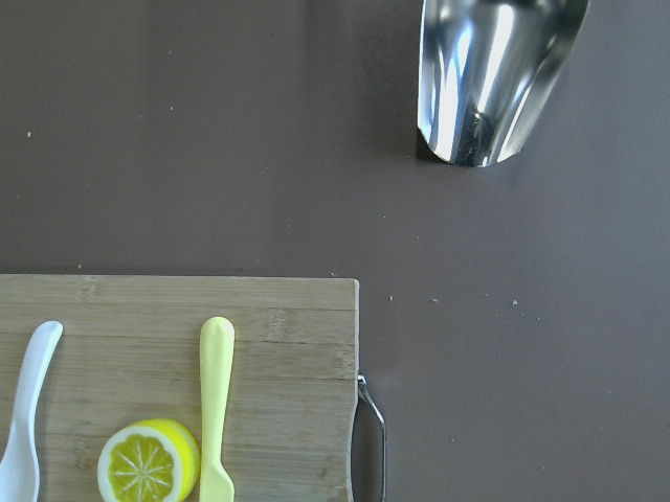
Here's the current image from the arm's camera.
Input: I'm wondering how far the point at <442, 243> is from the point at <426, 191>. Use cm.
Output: ~4 cm
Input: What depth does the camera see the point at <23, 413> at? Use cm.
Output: ~32 cm
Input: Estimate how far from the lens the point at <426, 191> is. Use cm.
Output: ~33 cm
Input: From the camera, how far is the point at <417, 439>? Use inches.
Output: ~13 in
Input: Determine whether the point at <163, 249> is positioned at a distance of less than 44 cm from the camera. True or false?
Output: true
